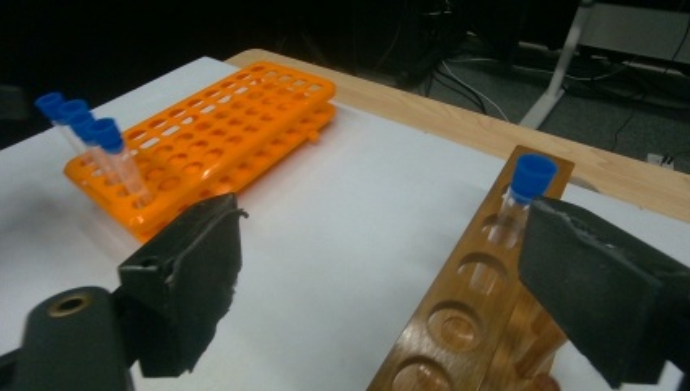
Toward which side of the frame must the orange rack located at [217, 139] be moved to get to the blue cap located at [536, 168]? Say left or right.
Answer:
right
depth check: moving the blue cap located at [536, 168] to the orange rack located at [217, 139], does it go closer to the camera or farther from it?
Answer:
farther
